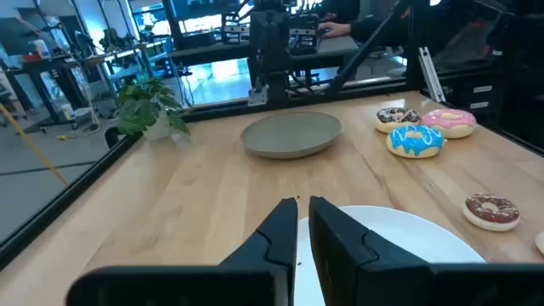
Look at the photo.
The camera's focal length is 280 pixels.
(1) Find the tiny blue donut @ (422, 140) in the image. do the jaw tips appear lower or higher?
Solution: Lower
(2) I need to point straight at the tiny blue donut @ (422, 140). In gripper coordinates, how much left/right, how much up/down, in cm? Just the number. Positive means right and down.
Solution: +21.1, +6.4
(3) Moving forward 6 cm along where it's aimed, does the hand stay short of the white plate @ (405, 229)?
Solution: Yes
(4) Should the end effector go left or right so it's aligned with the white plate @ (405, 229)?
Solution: right
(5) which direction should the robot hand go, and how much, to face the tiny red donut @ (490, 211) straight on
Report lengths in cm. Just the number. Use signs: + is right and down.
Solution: +20.9, +9.2
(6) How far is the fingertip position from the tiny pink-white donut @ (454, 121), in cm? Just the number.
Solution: 44.2
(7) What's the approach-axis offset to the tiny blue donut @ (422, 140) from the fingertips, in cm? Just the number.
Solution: 29.9
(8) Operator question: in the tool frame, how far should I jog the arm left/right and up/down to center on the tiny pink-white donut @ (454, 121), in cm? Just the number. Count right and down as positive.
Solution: +28.1, +4.4
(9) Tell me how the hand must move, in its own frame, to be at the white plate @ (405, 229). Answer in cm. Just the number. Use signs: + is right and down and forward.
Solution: +12.4, +11.1, +14.2
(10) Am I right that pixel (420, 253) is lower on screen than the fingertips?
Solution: Yes
